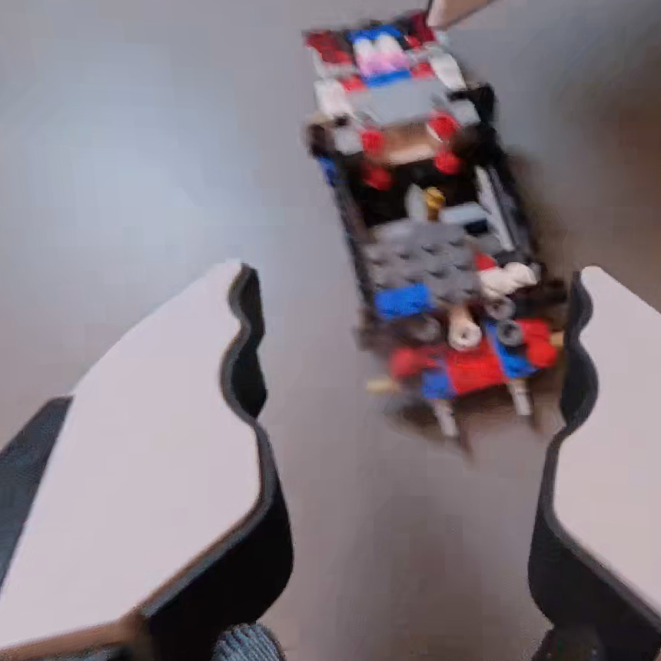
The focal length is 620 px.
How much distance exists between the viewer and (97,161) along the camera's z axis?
0.777 feet

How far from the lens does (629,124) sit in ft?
0.705

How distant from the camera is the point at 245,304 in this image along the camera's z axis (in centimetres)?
12.0

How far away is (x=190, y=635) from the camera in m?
0.070

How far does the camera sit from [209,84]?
0.794ft

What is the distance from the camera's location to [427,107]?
201 mm

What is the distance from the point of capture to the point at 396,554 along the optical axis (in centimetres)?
18.2

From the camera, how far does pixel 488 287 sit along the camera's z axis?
0.588ft

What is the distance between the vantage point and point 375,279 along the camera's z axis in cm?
18.5
